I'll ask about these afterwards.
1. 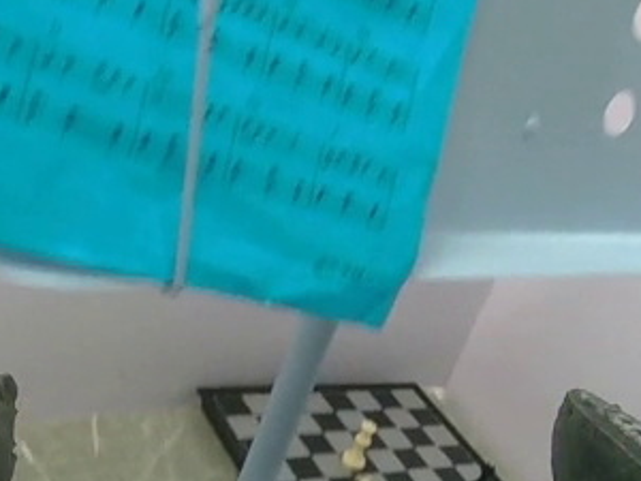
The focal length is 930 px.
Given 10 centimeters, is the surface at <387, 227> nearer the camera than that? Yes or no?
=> no
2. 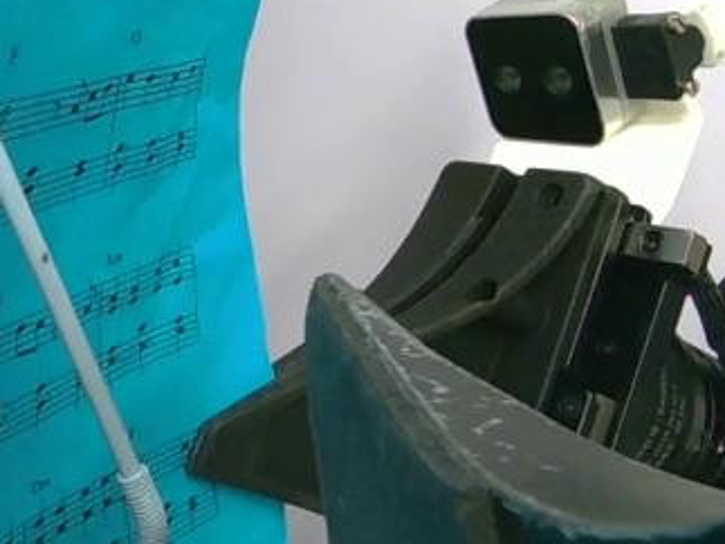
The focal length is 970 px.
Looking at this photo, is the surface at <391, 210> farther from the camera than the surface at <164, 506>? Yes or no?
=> yes
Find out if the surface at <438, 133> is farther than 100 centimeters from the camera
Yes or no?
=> no
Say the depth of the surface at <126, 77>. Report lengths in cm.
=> 16.8
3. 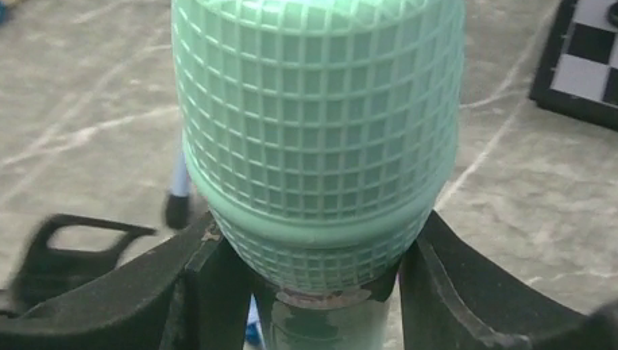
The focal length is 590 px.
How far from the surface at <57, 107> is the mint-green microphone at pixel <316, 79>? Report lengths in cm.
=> 49.1
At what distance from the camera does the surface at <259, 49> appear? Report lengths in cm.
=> 6.8
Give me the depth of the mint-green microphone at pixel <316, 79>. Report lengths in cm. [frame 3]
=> 7.0
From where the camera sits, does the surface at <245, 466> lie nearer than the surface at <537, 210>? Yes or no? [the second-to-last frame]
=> yes
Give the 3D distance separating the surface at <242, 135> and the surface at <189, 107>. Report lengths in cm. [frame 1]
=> 2.1
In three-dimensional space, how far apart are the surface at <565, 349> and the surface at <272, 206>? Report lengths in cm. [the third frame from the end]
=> 88.6
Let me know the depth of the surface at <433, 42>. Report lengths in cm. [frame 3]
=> 7.3
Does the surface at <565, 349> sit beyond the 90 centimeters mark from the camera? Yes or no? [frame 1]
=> yes
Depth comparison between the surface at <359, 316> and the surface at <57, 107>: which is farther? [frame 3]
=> surface at <57, 107>
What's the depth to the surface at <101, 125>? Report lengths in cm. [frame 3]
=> 49.3
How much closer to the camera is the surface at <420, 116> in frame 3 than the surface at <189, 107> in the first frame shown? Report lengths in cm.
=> 19.9
